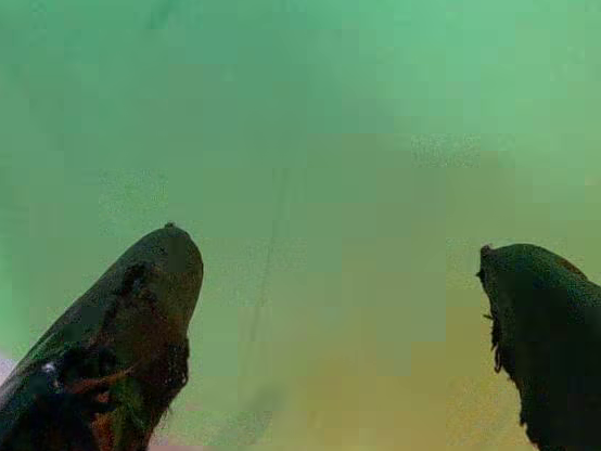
Q1. How far is the point at (317, 178) from where the picture was taken?
A1. 173 mm

Q2. How far does the point at (258, 140) lie from the point of view of this shot?
A2. 175 mm

Q3. Checking: how far is the point at (363, 141) from my camera right now?
A3. 159 mm

Q4. Give me the direct distance from the point at (327, 63) to the point at (239, 77).
A4. 35 mm

